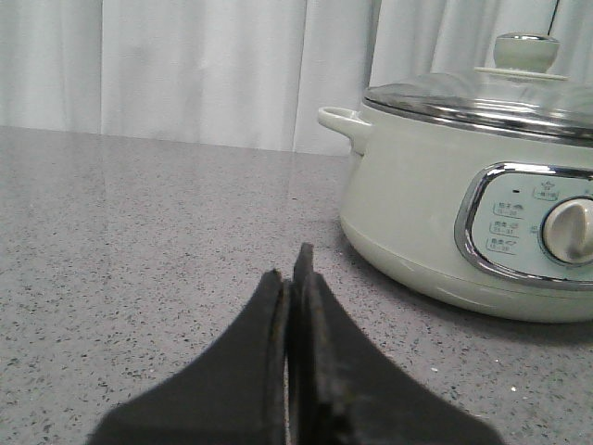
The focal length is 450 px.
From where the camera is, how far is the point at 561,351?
0.288m

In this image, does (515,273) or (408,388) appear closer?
(408,388)

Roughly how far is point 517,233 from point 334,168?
44.2 cm

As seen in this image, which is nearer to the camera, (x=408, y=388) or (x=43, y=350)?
(x=408, y=388)

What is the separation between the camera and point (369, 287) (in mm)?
345

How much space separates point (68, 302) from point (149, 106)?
524 mm

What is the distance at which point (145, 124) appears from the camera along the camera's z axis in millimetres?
768

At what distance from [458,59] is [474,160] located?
1.822 feet

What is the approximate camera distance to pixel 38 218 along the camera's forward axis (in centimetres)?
41.5

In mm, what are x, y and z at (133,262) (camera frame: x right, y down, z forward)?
(-125, 47, 350)

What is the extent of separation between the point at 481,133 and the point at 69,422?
26.4 cm

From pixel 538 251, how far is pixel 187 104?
0.620m

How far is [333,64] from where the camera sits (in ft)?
2.447

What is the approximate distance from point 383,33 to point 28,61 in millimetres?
560

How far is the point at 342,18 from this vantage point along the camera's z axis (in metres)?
0.724

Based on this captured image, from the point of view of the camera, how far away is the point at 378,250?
0.338 metres

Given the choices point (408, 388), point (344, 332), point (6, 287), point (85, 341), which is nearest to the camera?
point (408, 388)

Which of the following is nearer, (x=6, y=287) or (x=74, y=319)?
(x=74, y=319)

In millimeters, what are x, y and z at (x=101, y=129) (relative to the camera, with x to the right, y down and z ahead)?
(-327, -121, 764)

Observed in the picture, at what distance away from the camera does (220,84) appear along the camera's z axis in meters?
0.756

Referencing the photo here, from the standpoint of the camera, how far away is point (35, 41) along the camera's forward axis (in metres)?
0.707

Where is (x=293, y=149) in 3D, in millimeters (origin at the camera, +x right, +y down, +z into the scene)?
(-7, -92, 797)

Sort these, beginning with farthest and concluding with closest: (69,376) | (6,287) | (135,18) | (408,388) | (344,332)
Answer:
(135,18) > (6,287) > (69,376) > (344,332) > (408,388)
